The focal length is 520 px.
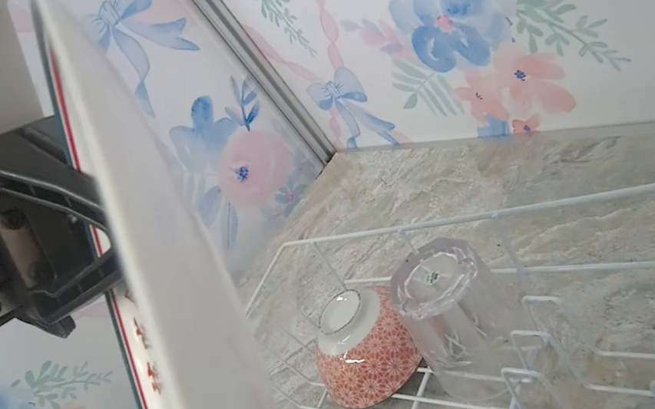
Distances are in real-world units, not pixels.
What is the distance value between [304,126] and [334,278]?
370mm

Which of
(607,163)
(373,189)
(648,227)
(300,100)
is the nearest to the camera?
(648,227)

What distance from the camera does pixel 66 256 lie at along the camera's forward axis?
192 mm

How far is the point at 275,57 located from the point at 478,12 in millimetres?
405

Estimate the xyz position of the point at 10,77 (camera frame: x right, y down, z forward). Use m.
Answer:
(-0.122, -0.045, 0.200)

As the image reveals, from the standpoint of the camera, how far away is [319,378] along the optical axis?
54.4cm

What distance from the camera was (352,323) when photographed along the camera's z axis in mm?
441

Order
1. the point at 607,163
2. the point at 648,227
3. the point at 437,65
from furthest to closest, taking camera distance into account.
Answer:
the point at 437,65 > the point at 607,163 > the point at 648,227

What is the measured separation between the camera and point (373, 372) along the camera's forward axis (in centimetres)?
42.6

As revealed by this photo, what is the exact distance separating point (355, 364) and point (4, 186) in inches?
12.57

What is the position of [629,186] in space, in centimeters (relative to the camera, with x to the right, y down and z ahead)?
(25.9, -1.2, 45.9)

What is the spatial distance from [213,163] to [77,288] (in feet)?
2.370

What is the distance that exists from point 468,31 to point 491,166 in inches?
5.54

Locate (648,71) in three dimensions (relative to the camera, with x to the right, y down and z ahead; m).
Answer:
(0.288, -0.109, 0.489)

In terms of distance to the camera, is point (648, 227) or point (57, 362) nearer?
point (648, 227)

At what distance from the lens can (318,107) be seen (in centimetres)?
91.0

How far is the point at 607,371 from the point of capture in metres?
0.356

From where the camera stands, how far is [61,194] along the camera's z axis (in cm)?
16.4

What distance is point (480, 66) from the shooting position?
61.2 centimetres

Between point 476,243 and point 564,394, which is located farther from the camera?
point 476,243

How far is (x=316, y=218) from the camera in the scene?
0.806m

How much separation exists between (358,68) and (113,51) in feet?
1.211

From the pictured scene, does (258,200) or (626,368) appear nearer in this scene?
(626,368)
